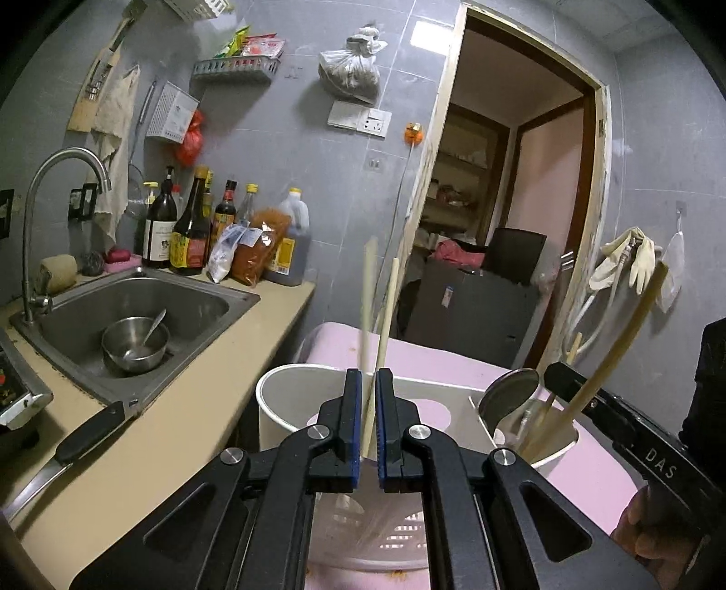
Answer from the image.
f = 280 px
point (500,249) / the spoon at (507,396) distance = 1.60 metres
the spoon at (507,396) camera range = 0.14 metres
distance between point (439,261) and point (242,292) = 1.17 metres
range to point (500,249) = 1.51 metres
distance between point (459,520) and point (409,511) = 0.07 metres
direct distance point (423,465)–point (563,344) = 1.08 metres
